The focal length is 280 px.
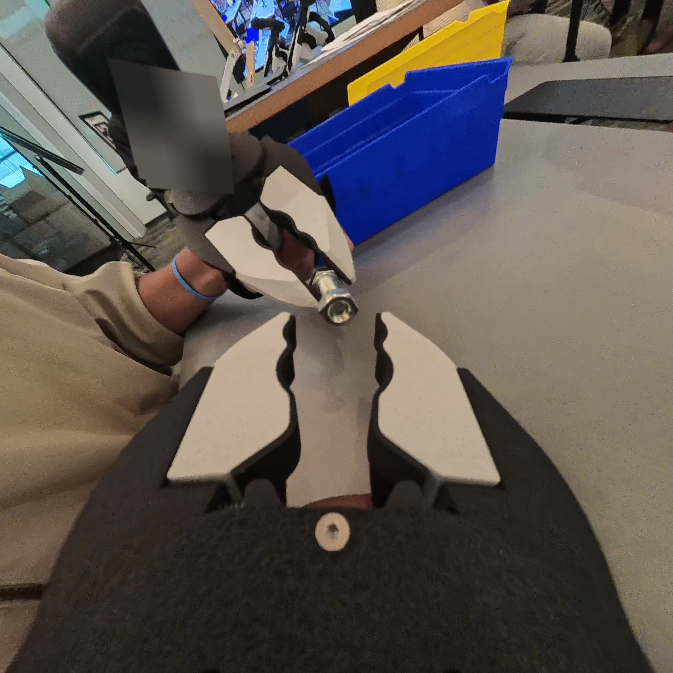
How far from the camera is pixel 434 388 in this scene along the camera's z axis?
0.084m

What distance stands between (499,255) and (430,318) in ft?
0.309

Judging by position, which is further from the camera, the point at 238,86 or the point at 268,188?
the point at 238,86

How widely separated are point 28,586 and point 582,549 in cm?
29.2

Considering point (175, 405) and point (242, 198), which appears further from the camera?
point (242, 198)

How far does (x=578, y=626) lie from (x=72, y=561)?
0.263ft

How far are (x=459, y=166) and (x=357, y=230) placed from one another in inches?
5.80

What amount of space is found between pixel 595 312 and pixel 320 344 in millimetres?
216

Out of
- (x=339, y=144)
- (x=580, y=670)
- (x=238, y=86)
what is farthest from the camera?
(x=238, y=86)

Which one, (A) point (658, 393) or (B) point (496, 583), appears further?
(A) point (658, 393)

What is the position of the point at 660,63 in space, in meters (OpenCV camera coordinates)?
(0.423, -0.357, 0.369)

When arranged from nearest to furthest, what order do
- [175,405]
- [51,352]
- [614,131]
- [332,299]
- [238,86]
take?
[175,405]
[332,299]
[51,352]
[614,131]
[238,86]

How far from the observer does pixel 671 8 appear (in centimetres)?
207.0

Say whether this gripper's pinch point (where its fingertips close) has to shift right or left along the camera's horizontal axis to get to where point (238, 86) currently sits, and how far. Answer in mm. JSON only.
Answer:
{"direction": "left", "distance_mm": 685}

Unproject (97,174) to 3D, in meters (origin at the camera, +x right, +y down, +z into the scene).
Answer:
(-3.216, -2.178, 3.801)

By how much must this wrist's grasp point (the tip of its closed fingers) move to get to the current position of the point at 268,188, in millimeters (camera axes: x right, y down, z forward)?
(-43, -85, 37)

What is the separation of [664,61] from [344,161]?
1.522 feet

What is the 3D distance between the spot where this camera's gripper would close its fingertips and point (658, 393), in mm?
183

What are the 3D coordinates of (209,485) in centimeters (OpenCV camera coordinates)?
(-2.7, 3.2, 6.0)

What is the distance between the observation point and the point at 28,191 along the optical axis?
3376mm

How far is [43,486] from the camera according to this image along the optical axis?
0.665 ft

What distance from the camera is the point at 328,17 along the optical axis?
9.242 ft

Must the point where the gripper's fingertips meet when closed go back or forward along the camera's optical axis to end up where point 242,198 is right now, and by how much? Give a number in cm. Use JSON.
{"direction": "forward", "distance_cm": 4.8}

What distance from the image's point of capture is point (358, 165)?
0.303m

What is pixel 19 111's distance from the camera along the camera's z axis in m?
3.159

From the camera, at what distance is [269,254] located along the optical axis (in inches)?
6.44

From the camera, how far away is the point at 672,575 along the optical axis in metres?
0.116
